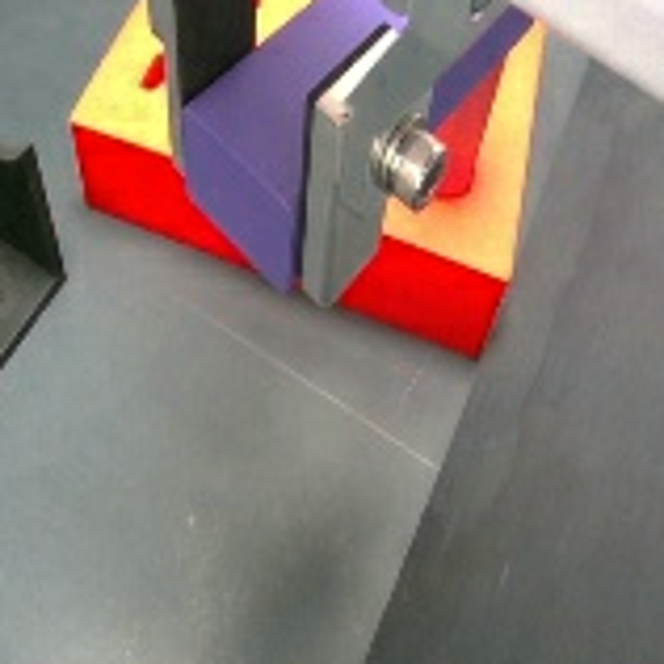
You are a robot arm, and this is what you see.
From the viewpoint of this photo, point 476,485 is 29 cm away.
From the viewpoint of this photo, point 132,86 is 34 cm away.
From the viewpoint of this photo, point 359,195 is 12 cm away.
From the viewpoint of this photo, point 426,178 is 11 cm away.
